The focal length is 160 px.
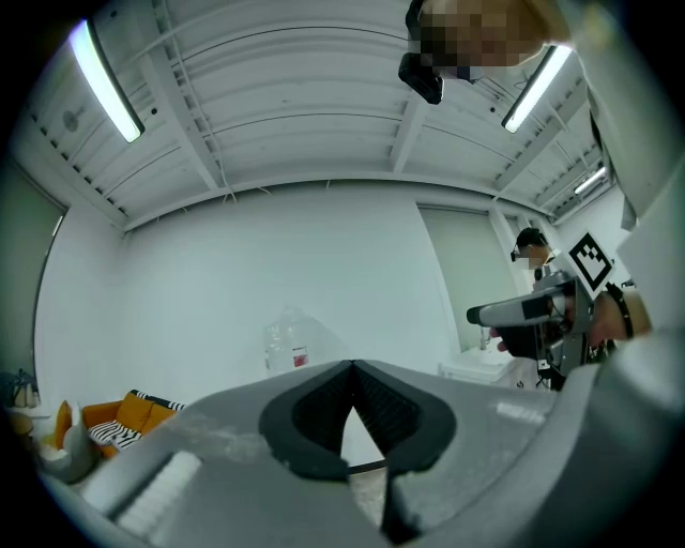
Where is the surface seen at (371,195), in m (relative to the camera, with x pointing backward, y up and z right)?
(-1.514, 0.820, 0.282)

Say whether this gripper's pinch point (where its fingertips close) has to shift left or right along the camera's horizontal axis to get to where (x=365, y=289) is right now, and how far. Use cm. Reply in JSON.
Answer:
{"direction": "right", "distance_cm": 15.5}

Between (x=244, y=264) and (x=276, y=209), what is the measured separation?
0.598 metres

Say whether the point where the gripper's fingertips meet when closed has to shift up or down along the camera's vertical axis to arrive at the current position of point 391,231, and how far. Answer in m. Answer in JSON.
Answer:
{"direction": "up", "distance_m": 0.456}

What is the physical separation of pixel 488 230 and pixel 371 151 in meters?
1.784

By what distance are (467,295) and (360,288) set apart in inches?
43.24

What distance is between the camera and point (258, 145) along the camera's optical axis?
3.536ft

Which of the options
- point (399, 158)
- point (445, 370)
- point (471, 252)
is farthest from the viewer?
point (471, 252)

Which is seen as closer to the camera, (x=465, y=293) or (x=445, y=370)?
(x=445, y=370)

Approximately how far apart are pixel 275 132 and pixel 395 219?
1.314m

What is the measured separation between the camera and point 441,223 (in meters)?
1.607

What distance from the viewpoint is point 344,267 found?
4.095 feet

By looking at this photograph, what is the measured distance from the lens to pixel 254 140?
3.376 ft

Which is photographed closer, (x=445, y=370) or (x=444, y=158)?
(x=445, y=370)

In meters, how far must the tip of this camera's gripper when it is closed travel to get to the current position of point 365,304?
1.079

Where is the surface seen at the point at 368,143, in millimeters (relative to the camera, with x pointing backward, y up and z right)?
(-1237, 1228, 229)

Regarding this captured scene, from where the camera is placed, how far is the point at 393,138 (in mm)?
1183

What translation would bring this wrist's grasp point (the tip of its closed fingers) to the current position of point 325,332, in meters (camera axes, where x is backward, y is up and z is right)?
(-0.976, -0.337, -0.133)

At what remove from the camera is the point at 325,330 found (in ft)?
3.575

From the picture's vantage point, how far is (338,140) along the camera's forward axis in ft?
3.889

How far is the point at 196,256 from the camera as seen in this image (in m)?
1.191

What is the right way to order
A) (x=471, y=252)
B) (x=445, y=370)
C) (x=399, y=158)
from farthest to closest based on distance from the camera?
1. (x=471, y=252)
2. (x=399, y=158)
3. (x=445, y=370)

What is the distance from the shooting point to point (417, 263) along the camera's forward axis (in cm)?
130.7

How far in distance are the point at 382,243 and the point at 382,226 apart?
182 millimetres

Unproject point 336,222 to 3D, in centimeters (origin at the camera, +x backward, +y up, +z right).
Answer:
(-137.6, 48.0, -6.4)

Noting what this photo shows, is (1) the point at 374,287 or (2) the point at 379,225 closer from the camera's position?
(1) the point at 374,287

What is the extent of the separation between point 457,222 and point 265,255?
2093 mm
